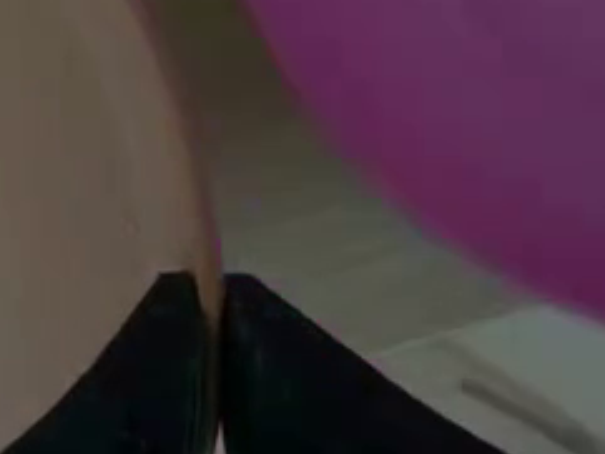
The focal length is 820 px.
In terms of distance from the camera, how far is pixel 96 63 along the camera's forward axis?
0.383 ft

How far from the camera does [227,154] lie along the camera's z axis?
0.578 ft

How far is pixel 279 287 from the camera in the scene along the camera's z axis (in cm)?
18.6

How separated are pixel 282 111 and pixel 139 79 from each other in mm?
61

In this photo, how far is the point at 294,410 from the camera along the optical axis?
0.233 ft

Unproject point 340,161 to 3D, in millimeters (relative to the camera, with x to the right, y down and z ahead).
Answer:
(7, -14, 179)

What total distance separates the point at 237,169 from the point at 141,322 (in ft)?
0.310

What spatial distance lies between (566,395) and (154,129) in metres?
0.166

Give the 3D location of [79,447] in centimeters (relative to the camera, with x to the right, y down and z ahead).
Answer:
(-1.7, 1.7, 6.0)

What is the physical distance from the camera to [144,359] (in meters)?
0.077

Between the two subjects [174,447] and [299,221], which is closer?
[174,447]

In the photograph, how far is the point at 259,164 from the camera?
0.583ft

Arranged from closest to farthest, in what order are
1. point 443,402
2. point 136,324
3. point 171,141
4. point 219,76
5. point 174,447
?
point 174,447
point 136,324
point 171,141
point 219,76
point 443,402

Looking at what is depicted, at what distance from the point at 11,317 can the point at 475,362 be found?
143 mm

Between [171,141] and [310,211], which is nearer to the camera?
[171,141]

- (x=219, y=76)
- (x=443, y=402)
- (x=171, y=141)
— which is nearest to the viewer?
(x=171, y=141)

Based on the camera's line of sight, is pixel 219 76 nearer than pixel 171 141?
No

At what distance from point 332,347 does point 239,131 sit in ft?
0.321

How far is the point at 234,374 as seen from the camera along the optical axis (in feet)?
0.286

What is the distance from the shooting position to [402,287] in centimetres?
18.8

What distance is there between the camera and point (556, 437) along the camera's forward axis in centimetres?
24.7

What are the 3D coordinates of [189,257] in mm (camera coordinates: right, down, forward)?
(-17, 4, 122)

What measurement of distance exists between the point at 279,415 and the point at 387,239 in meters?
0.113
